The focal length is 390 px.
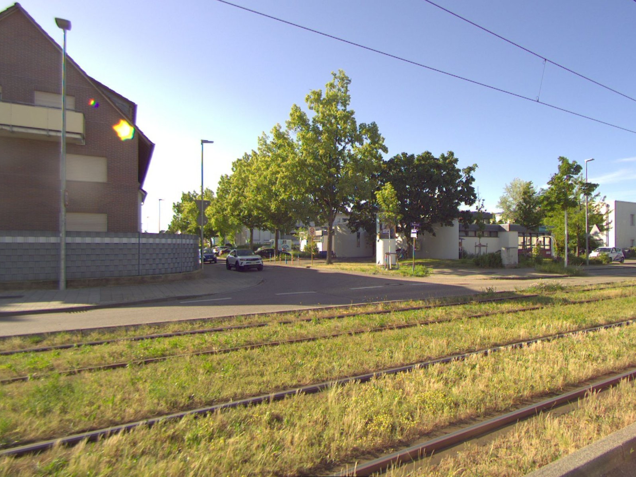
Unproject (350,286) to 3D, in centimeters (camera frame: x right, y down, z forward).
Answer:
(124, 172, 1474)

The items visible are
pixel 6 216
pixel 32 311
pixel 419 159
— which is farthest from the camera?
pixel 419 159

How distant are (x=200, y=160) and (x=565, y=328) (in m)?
19.2

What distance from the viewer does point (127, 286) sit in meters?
14.3

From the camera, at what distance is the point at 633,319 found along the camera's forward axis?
23.3ft

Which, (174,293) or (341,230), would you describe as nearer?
(174,293)

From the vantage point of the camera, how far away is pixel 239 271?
2368 cm

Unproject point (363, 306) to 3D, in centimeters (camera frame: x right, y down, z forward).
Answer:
(111, 157, 932)

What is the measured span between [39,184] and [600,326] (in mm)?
22033

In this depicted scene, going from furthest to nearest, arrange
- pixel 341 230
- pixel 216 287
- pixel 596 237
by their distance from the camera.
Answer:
pixel 596 237 → pixel 341 230 → pixel 216 287

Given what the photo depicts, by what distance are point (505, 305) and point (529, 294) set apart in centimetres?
247

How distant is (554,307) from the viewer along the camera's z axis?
816 cm

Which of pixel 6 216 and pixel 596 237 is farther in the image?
pixel 596 237

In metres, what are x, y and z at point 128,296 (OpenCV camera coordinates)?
(-5.70, 1.70, 12.12)

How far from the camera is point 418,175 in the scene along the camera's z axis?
29666 millimetres

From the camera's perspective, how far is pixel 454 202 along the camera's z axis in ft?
99.0

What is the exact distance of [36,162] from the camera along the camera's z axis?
18877 mm

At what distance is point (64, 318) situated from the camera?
8.85 m

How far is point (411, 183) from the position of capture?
29.6 metres

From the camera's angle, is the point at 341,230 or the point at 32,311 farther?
the point at 341,230

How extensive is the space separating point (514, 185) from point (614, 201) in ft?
45.6

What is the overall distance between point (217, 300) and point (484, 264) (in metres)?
19.9

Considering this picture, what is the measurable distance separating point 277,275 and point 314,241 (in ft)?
137
